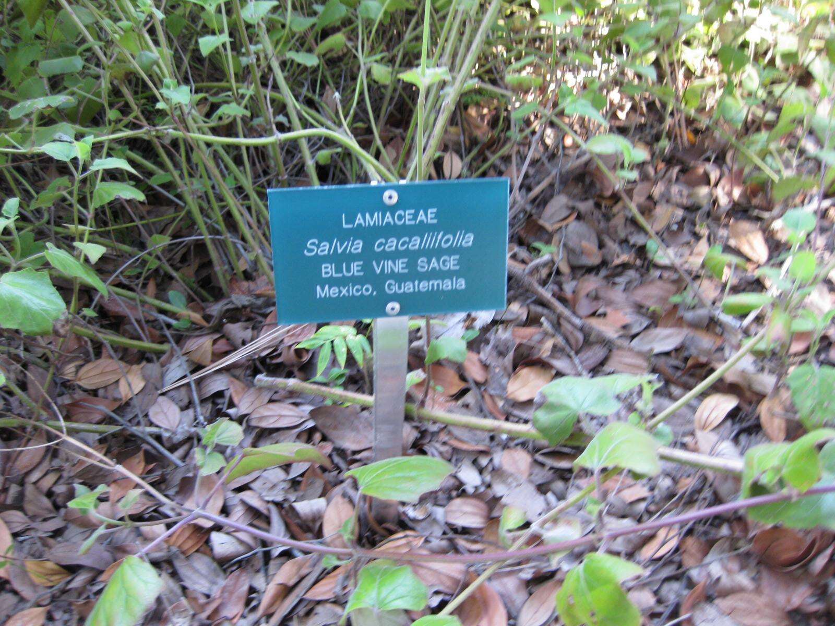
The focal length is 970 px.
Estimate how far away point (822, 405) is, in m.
0.659
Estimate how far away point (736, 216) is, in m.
0.972
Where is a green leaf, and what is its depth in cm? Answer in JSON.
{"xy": [402, 478], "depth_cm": 60.3}
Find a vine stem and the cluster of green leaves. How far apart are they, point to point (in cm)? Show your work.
Vine stem: at (485, 424), depth ≈ 72.4 cm
Cluster of green leaves: at (336, 346), depth ≈ 69.7 cm
Gap across the image ≈ 12.4 cm
Depth gap = 72.4 − 69.7 = 2.7 cm
Straight-line distance = √(gap across the image² + depth gap²) = √(12.4² + 2.7²) = 12.7 cm
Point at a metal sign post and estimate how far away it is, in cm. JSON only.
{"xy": [390, 385], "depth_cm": 67.4}
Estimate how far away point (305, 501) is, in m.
0.731
